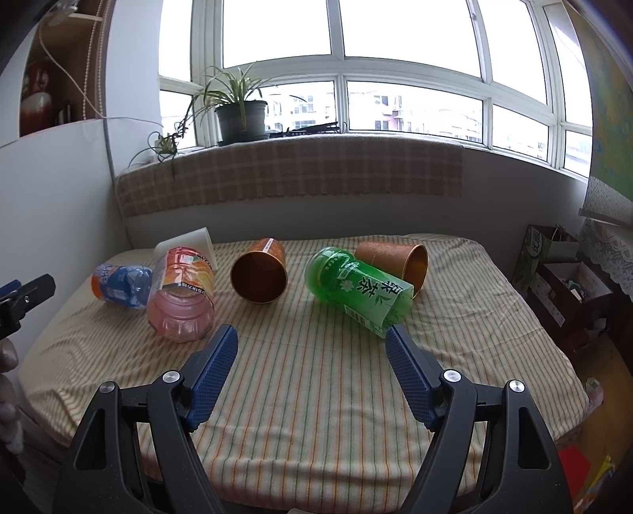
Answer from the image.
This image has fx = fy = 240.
Query: Which sideways nudge to the blue-label cup at column 120, row 286 is the risky one with the orange cup at column 261, row 273 nearby, right or left from the camera's view?
Result: right
Query: If a tool must reach the white cup at column 186, row 241 from the side not facing the green cup at column 356, row 290, is that right or left, from the camera's view?
Result: left
Query: In the camera's image, would moving the white cup at column 186, row 241 straight to the left head it toward the green cup at column 356, row 290?
Result: no
Query: Mirror the photo across its vertical centre line. From the blue-label cup at column 120, row 286, which way is the orange cup at column 261, row 273 now, left or right?
Result: left
